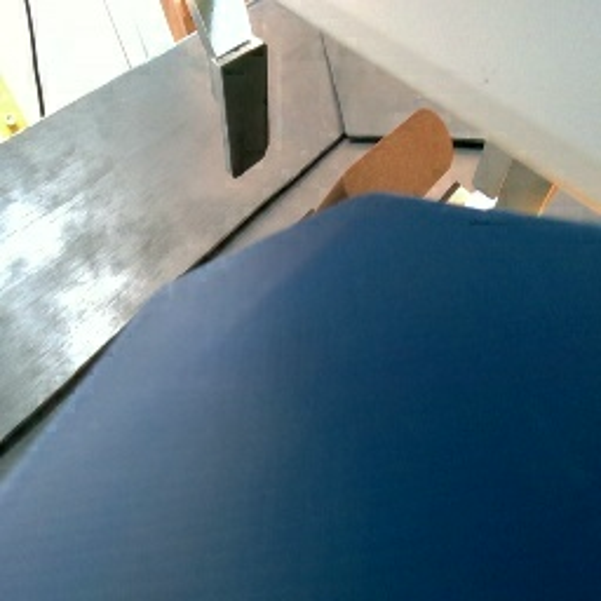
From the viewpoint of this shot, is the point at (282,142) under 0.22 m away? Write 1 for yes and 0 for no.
0
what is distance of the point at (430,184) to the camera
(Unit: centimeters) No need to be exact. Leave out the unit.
15
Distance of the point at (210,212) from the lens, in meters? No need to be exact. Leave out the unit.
0.41
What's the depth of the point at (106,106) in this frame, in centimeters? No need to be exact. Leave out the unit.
41
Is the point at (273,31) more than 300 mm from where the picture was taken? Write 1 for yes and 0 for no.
1
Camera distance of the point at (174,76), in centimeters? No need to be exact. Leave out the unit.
45
